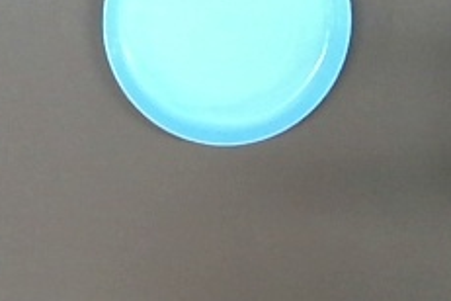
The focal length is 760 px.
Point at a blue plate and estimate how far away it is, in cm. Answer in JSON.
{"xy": [225, 14], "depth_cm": 57.9}
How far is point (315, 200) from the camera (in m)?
0.611
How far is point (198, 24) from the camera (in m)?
0.582
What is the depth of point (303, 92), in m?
0.582
